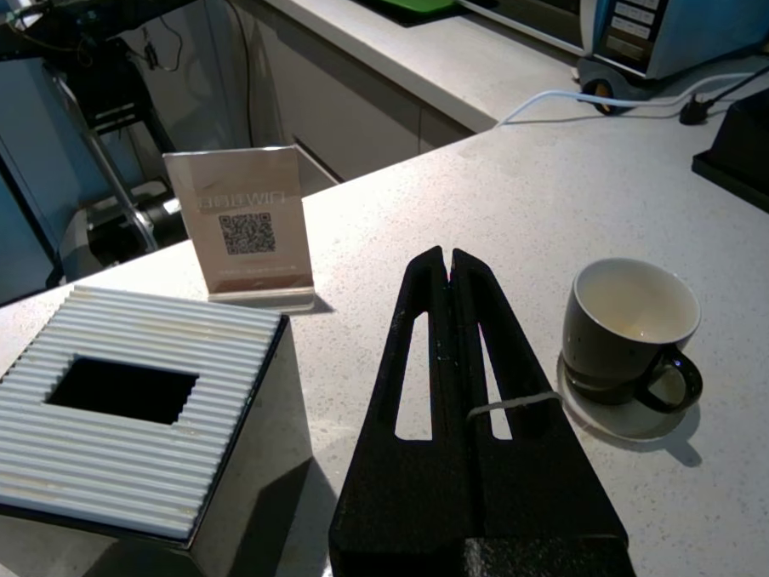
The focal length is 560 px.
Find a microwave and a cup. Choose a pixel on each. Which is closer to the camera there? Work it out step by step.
Microwave: at (654, 29), depth ~ 78.2 cm
Cup: at (631, 310), depth ~ 42.6 cm
Compare the depths: 42.6 < 78.2
Answer: cup
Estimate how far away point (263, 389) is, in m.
0.288
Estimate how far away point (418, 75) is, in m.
0.932
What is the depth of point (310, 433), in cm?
43.9
